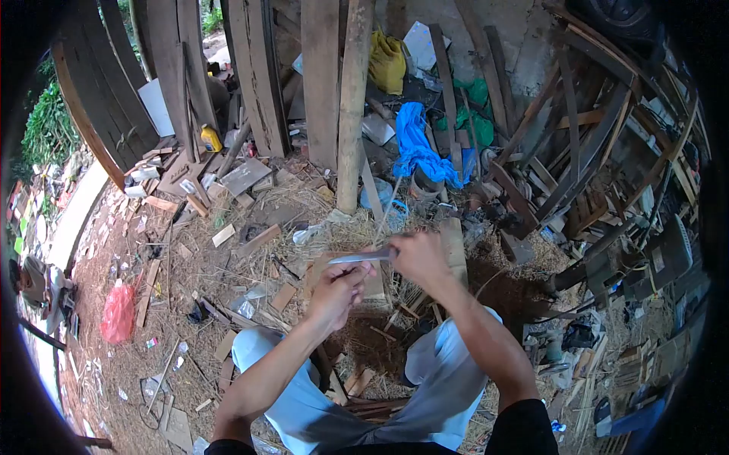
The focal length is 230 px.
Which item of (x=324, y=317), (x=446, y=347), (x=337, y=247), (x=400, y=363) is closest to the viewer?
(x=324, y=317)

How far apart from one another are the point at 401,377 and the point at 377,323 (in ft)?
0.74

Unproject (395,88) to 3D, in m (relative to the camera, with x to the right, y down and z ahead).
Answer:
(0.149, -0.581, 0.914)

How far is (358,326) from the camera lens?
74.6cm

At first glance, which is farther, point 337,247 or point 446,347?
point 337,247

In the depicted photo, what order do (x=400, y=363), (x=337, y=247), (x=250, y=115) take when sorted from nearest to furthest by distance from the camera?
(x=400, y=363), (x=337, y=247), (x=250, y=115)

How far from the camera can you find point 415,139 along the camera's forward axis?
0.94 metres

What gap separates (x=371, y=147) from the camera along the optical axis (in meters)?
1.15

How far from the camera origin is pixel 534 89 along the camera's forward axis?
0.89 metres

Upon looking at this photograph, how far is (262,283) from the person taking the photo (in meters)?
0.85

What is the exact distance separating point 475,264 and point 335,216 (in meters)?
0.64

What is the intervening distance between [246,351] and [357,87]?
0.78 m

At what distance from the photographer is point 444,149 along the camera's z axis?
107.9cm

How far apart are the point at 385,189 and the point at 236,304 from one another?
0.81 metres

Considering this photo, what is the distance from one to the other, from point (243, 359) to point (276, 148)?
44.15 inches

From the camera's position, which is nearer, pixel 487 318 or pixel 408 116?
pixel 487 318

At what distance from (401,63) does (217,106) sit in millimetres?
1340

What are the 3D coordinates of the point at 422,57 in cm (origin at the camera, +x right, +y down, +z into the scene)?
(29.2, -77.9, 89.5)

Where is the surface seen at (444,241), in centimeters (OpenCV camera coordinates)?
(30.1, 8.1, 81.1)

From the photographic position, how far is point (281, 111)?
1.06 m

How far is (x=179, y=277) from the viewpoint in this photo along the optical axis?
0.84m

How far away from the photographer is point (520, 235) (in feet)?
3.03

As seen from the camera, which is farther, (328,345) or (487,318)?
(328,345)
